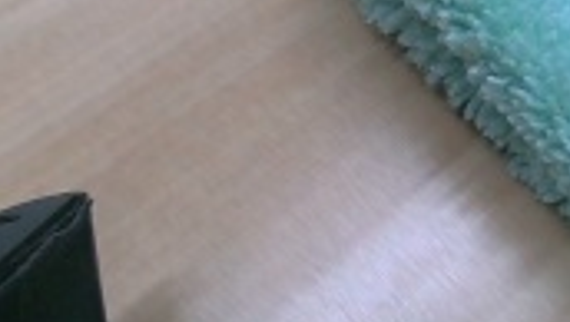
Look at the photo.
estimated depth of the spot at pixel 144,277 (millimeters) ... 112
real distance the spot at pixel 548,287 to the spot at pixel 422,41 (millimeters) ... 42
estimated depth of the spot at pixel 329,11 (millimeters) ... 132
the spot at pixel 422,41 depth estimate (millimeters) ... 113
the spot at pixel 144,277 / the spot at pixel 253,87 distance (millimeters) ... 37
